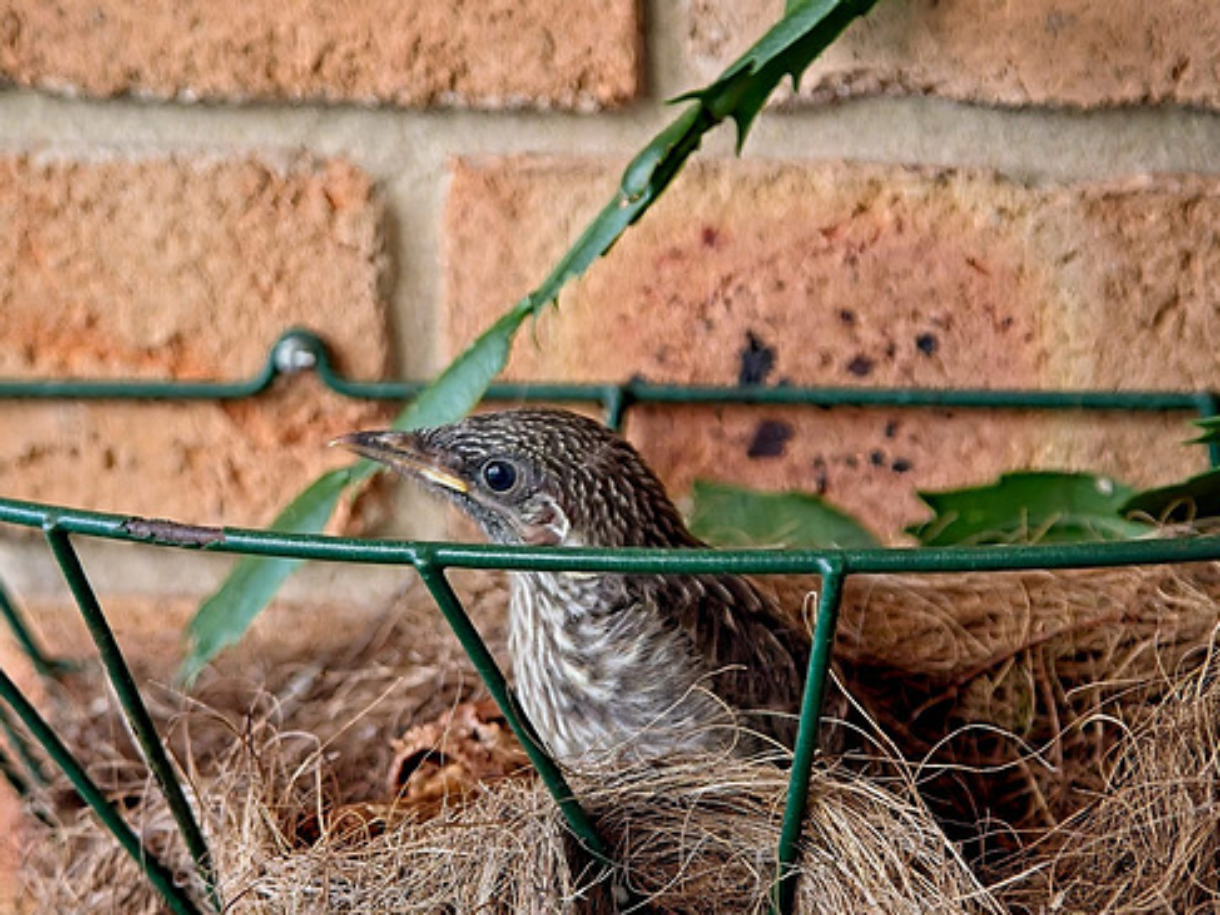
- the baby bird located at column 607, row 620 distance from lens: 66 centimeters.
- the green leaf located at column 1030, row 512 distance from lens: 67 centimeters.
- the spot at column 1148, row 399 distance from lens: 69 centimeters.
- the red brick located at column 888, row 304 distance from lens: 70 centimeters.
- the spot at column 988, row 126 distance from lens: 70 centimeters.
